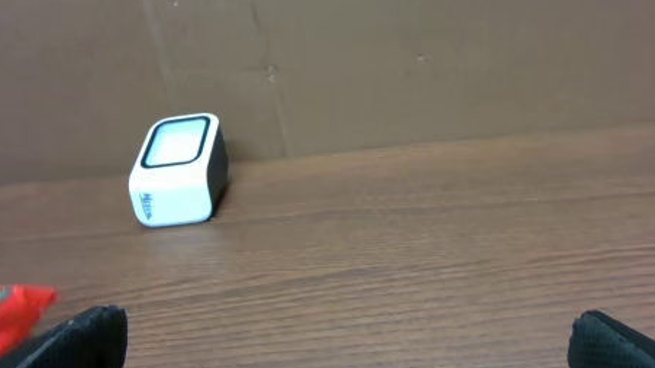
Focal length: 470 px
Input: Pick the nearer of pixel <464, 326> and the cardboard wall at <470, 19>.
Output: pixel <464, 326>
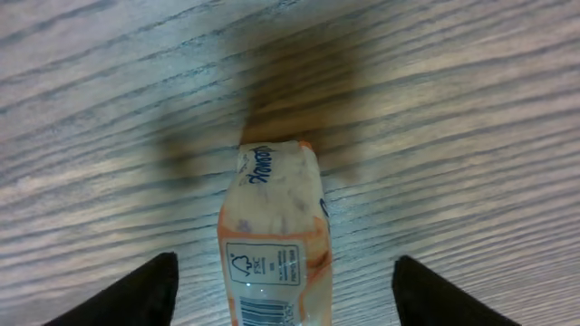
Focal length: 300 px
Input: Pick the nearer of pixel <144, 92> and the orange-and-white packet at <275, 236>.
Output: the orange-and-white packet at <275, 236>
